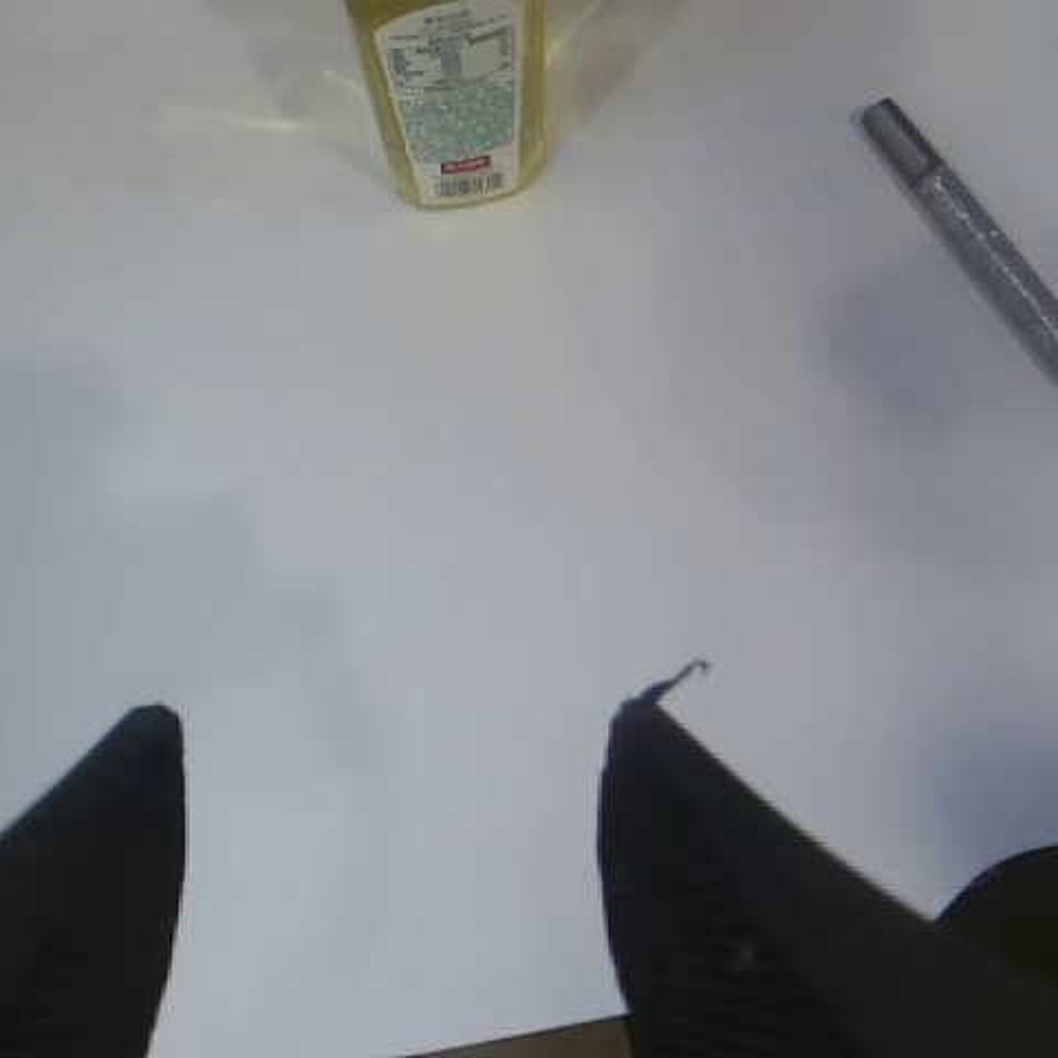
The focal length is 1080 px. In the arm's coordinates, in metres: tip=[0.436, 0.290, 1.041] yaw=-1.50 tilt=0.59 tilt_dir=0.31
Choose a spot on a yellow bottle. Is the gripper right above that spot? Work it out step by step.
Yellow bottle: at (450, 67)
Where the gripper would land: (497, 735)
Offset right in the picture ≈ -0.008 m
Offset up in the picture ≈ 0.199 m
Picture right, in the arm's axes = (cos(yaw), sin(yaw)) = (cos(-1.50), sin(-1.50)) = (0.071, -0.997)
Picture up, in the arm's axes = (-sin(yaw), cos(yaw)) = (0.997, 0.071)
Move = offset right * picture right + offset up * picture up = -0.008 * (0.071, -0.997) + 0.199 * (0.997, 0.071) = (0.198, 0.022) m
Goal = tip + move = (0.436, 0.290) + (0.198, 0.022) = (0.634, 0.312) m
Length of the move = sqrt(0.198^2 + 0.022^2) = 0.199 m
Lined up (within 0.02 m)? 0.199 >= 0.02, so no
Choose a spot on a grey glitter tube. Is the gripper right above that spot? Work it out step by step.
Grey glitter tube: at (970, 232)
Where the gripper would land: (497, 735)
Offset right in the picture ≈ 0.168 m
Offset up in the picture ≈ 0.178 m
Picture right, in the arm's axes = (cos(yaw), sin(yaw)) = (cos(-1.50), sin(-1.50)) = (0.071, -0.997)
Picture up, in the arm's axes = (-sin(yaw), cos(yaw)) = (0.997, 0.071)
Move = offset right * picture right + offset up * picture up = 0.168 * (0.071, -0.997) + 0.178 * (0.997, 0.071) = (0.189, -0.155) m
Goal = tip + move = (0.436, 0.290) + (0.189, -0.155) = (0.625, 0.135) m
Length of the move = sqrt(0.189^2 + (-0.155)^2) = 0.244 m
Lined up (within 0.02 m)? 0.244 >= 0.02, so no
